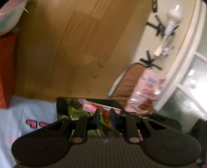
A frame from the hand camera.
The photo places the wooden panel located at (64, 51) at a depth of 0.258 m.
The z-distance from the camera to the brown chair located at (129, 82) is 0.441 m.
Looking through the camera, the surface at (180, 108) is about 0.489 m away.
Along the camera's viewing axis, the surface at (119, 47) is 0.313 m out.
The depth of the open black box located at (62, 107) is 0.208 m.
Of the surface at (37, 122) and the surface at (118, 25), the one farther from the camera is the surface at (118, 25).
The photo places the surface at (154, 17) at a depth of 0.293 m.
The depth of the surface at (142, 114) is 0.464 m.
